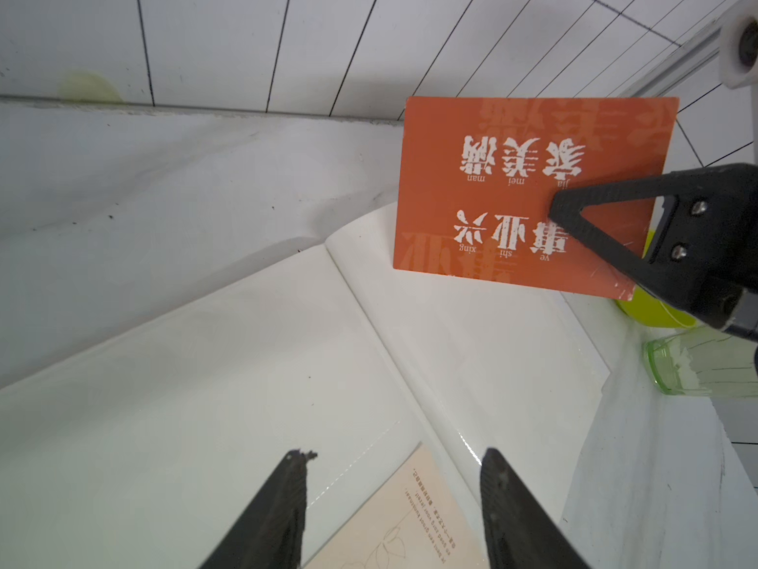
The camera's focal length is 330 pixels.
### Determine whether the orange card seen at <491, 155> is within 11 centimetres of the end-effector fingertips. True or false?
false

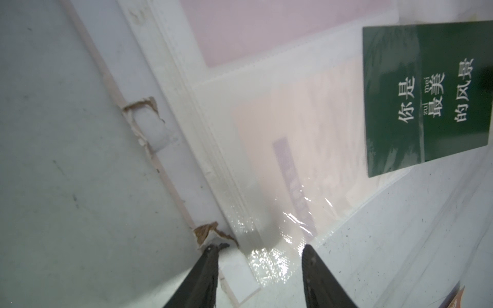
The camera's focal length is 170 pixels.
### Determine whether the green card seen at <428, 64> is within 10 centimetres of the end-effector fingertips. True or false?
false

